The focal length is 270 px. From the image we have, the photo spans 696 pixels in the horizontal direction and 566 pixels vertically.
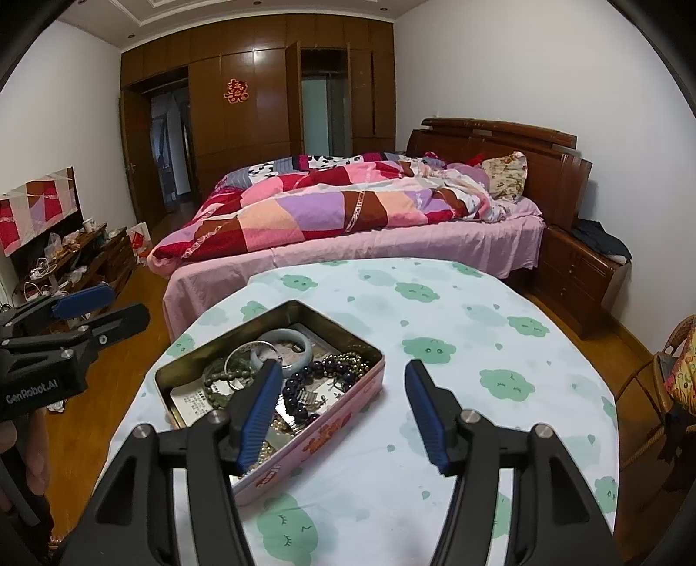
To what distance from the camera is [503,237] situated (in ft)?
3.68

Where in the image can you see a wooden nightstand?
(578, 264)

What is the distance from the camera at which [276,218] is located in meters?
0.91

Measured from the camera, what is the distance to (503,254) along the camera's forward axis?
1.17m

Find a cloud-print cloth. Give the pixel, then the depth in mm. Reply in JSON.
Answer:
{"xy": [456, 347], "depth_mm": 306}

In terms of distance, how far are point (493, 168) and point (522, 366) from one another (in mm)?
1690

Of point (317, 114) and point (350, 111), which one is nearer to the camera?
point (350, 111)

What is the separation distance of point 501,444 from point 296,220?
37.02 inches

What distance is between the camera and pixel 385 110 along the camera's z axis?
285.2 centimetres

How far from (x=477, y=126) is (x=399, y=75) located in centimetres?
175.6

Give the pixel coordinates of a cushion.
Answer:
[678,370]

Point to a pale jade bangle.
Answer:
(302, 341)

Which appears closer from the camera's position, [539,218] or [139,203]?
[539,218]

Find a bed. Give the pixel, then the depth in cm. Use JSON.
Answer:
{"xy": [370, 226], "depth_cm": 100.8}

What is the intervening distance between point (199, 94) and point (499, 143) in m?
3.10

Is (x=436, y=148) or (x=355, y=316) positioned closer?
(x=355, y=316)

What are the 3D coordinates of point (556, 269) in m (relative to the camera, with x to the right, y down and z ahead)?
(1.237, -0.160, 1.148)

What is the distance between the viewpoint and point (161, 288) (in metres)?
1.61

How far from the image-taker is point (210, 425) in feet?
0.23

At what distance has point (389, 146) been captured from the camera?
3166mm

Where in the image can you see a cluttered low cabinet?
(73, 257)

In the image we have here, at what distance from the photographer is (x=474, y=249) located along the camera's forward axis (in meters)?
1.09

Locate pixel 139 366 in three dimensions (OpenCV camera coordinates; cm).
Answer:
(-99.9, 34.3, 102.8)
